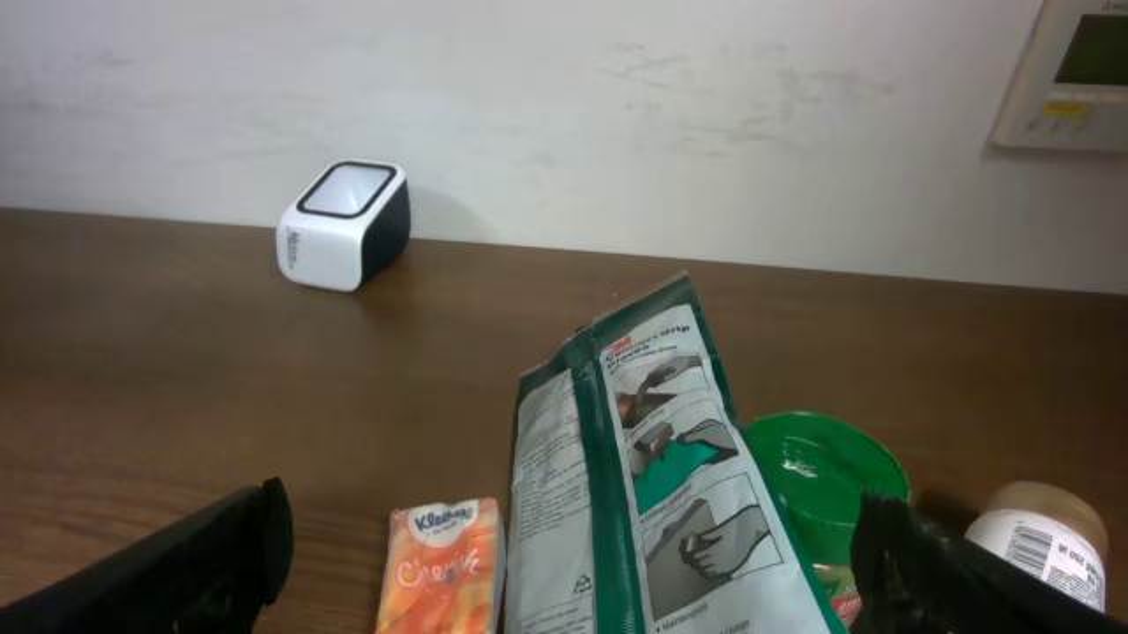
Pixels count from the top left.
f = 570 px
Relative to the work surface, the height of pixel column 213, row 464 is 0.0 inches.
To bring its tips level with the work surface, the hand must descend 6.8 inches.
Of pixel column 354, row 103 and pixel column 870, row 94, pixel column 354, row 103 is lower.
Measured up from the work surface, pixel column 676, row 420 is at 3.1 inches.
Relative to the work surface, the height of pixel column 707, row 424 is 3.5 inches.
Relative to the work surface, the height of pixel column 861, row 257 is 0.7 inches.
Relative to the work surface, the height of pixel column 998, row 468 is 0.0 inches.
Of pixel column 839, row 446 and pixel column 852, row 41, pixel column 852, row 41 is higher.
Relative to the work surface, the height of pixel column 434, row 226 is 0.6 inches.
